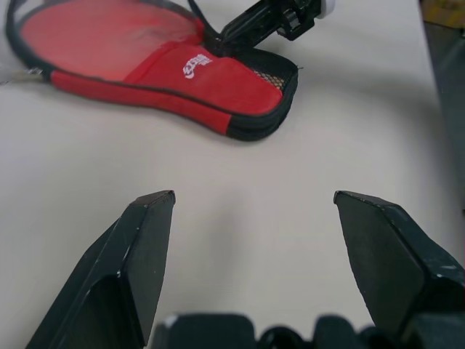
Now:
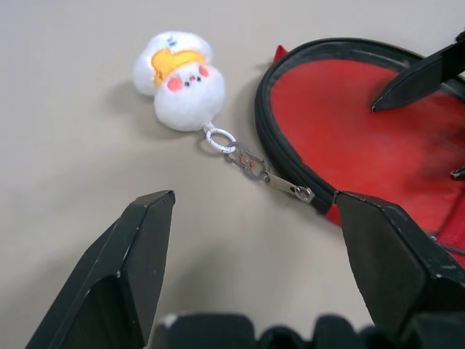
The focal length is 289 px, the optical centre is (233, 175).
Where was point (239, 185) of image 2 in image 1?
hidden
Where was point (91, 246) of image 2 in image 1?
on the gripper
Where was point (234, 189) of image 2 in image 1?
hidden
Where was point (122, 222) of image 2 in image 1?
on the gripper
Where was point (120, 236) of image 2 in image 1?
on the gripper
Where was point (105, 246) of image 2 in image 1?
on the gripper
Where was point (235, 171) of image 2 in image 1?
hidden
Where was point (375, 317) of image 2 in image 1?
on the gripper
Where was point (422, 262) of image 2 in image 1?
on the gripper
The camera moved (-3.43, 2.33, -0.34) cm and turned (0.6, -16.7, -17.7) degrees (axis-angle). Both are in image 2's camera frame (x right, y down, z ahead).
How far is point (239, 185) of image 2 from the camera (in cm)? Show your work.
In image 1: hidden, so can't triangulate
Depth by eye ≈ 17.1 cm
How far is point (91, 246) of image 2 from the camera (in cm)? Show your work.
In image 1: it moves with the camera, so can't triangulate
Depth by eye ≈ 6.6 cm
